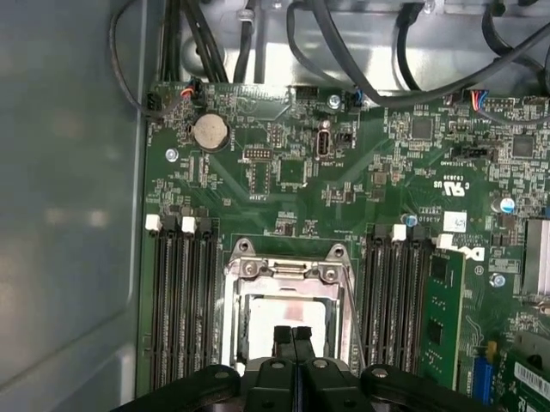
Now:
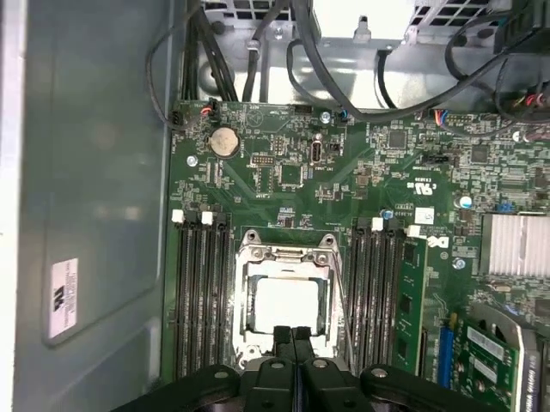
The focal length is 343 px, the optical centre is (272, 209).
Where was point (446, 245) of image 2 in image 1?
[481, 258]
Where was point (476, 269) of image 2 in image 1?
[518, 287]
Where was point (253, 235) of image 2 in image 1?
[245, 245]
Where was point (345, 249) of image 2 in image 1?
[357, 262]
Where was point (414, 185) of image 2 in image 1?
[443, 185]
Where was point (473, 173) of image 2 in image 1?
[514, 170]
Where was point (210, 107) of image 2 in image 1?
[191, 88]
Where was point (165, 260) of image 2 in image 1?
[140, 275]
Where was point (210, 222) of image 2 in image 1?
[192, 230]
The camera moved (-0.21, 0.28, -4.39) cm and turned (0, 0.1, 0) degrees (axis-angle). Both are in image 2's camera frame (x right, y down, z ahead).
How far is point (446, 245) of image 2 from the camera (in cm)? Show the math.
Match in image 1: (481, 258)
Lens distortion: small
Corrected for the turn = (481, 258) rotated by (0, -0.1, 0) degrees = (480, 258)
Parallax in x = 480 - 446 = 34 px
Pixels from centre = 480 - 272 = 208 px
Depth = (focal length × move right - pixels from centre × move ahead) / parallax = (343 × (-0.21) - 208 × (-4.39)) / 34 = (-72.03 - (-913.12)) / 34 = 841.09 / 34 = 24.7 cm
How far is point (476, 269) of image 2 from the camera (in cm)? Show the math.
Match in image 1: (518, 287)
Lens distortion: small
Corrected for the turn = (518, 287) rotated by (0, -0.1, 0) degrees = (517, 287)
Parallax in x = 517 - 476 = 41 px
Pixels from centre = 517 - 272 = 245 px
Depth = (focal length × move right - pixels from centre × move ahead) / parallax = (343 × (-0.21) - 245 × (-4.39)) / 41 = (-72.03 - (-1075.55)) / 41 = 1003.52 / 41 = 24.5 cm
